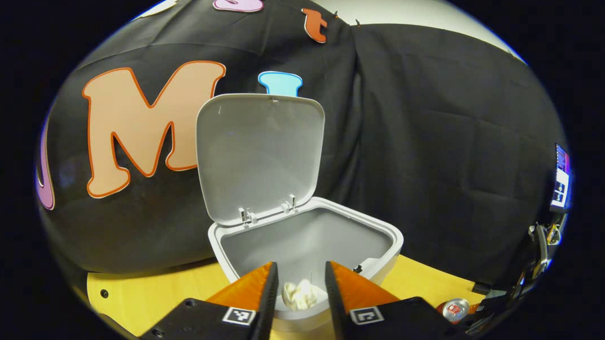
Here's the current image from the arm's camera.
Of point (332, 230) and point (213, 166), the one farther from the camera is point (332, 230).
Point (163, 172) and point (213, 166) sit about 215 mm from each other.
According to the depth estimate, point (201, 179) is 191 mm from the camera.
